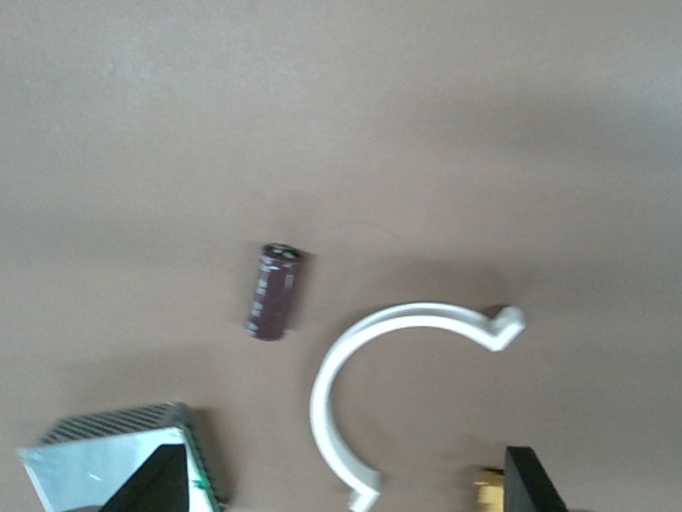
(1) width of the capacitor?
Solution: about 2.7cm
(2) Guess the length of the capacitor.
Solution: about 6.7cm
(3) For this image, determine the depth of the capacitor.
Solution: about 36.3cm
